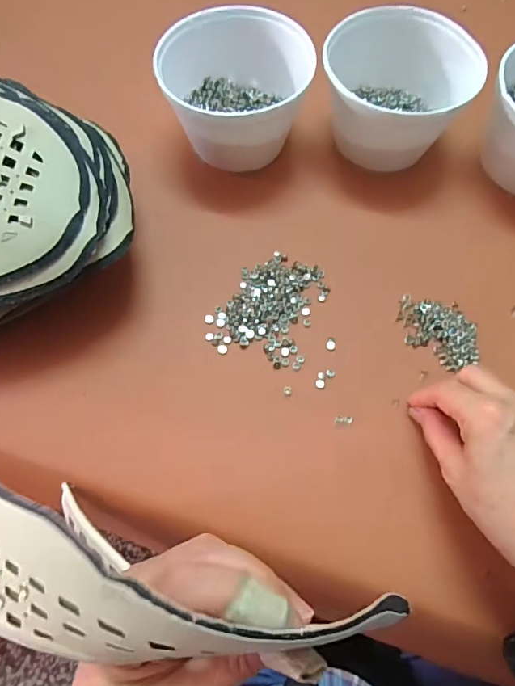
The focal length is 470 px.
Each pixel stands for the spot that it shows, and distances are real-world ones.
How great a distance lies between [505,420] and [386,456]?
4.00 inches

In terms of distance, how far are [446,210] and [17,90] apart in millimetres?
361

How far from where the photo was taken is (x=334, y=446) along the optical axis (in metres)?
0.341

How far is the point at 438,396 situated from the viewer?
11.75 inches

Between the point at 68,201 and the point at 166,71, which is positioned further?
the point at 166,71

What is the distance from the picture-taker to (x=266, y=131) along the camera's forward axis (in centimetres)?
38.8

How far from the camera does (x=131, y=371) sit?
0.355 metres

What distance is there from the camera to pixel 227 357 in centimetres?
36.0

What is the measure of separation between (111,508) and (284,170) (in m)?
0.327

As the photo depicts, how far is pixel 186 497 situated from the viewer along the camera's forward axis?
1.079 feet

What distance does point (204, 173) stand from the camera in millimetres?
429

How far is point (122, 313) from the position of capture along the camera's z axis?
0.367 metres

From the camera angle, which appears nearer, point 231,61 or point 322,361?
point 322,361

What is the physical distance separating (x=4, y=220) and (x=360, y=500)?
0.302 meters

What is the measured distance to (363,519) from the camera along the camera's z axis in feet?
1.079

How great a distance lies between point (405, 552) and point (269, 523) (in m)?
0.094

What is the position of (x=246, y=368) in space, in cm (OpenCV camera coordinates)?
(-0.9, 1.9, 35.7)

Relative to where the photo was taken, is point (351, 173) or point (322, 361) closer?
point (322, 361)

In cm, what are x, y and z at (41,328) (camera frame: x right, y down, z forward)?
(-16.1, -1.1, 34.8)

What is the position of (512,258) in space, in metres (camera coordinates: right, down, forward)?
(0.218, -0.072, 0.401)

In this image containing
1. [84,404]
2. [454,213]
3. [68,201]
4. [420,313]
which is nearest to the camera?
[68,201]

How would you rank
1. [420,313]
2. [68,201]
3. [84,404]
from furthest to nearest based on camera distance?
1. [420,313]
2. [84,404]
3. [68,201]

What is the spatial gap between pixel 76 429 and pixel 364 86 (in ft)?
1.337
